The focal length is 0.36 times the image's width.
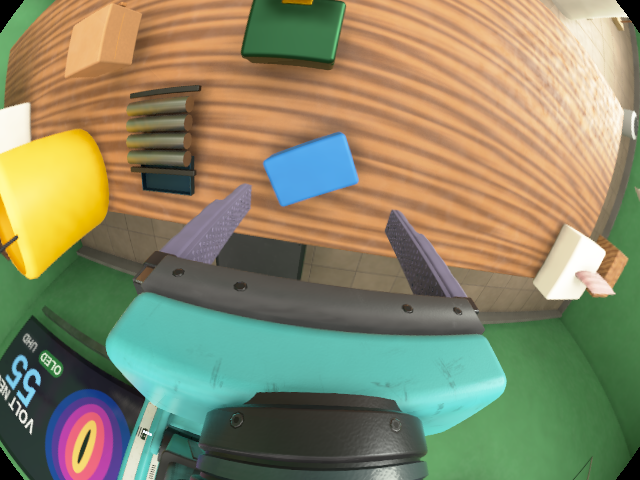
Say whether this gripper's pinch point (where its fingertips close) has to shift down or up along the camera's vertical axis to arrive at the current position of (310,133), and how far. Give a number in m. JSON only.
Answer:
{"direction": "up", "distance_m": 0.192}

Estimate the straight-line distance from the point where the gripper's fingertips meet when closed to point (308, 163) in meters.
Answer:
0.219

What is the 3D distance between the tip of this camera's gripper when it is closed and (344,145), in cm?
22.4

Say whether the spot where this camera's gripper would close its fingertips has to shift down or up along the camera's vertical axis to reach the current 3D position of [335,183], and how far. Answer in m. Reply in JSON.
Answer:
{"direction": "up", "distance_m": 0.075}

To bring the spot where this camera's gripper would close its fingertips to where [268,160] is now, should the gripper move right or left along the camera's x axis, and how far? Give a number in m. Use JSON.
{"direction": "left", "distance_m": 0.095}

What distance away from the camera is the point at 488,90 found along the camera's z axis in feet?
1.170

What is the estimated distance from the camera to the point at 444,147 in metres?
0.440

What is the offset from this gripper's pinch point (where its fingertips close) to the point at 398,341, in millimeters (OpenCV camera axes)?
(23, 59, -145)

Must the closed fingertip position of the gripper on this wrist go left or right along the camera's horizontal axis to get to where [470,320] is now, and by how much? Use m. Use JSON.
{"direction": "right", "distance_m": 0.059}

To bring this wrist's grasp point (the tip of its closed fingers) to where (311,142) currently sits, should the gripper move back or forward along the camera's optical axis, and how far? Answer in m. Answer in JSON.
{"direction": "forward", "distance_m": 0.180}

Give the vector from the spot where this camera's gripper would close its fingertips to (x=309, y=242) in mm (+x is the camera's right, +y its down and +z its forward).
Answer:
(-27, 35, 363)

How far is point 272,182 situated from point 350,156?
0.497 ft

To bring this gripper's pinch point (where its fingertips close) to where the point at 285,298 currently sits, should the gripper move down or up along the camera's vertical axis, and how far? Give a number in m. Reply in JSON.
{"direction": "down", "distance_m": 0.048}

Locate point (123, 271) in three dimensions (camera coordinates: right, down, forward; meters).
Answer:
(-1.660, 0.266, 1.427)

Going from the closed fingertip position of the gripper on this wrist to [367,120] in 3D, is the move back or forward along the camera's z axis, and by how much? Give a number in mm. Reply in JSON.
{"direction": "forward", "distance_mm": 217}

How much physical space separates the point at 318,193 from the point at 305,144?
9.5cm

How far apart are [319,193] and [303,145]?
9.5 cm

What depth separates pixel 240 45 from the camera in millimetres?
337

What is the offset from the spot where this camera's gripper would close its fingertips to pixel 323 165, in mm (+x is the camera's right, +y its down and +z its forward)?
(6, -105, 191)

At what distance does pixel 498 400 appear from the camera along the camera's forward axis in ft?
3.335
